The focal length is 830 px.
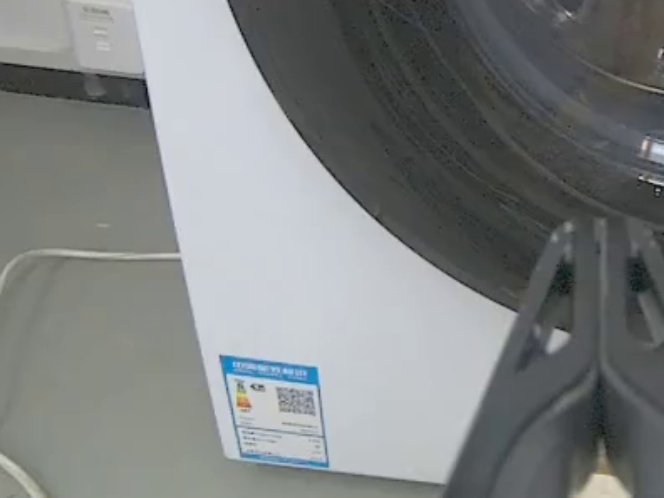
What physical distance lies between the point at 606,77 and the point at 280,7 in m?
0.179

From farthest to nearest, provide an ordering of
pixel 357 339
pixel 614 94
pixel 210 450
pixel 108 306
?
pixel 108 306 > pixel 210 450 > pixel 357 339 > pixel 614 94

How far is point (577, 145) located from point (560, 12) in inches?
2.95

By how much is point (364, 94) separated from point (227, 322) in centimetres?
22.9

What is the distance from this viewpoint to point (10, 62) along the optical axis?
126.5 cm

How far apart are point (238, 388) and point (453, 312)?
180 mm

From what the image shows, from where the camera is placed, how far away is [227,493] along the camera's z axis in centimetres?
70.8

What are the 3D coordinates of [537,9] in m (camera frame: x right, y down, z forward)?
(0.108, -0.132, 0.437)

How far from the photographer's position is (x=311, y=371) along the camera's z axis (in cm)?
60.9

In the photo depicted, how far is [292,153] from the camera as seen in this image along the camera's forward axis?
1.643ft

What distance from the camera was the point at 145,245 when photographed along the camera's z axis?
3.227 feet

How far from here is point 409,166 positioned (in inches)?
17.41

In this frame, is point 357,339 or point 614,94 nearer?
point 614,94

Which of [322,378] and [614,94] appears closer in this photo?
[614,94]

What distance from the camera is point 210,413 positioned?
2.546 ft

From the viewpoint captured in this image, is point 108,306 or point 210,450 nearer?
point 210,450

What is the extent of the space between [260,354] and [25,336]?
356mm

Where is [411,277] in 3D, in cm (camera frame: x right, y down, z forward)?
(4.9, 1.9, 53.2)

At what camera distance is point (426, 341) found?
1.843ft

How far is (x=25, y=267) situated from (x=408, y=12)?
669 mm

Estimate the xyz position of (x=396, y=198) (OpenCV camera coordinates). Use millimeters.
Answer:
(34, -26, 455)

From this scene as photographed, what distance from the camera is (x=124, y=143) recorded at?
1168 mm

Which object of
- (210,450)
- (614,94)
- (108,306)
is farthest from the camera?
(108,306)
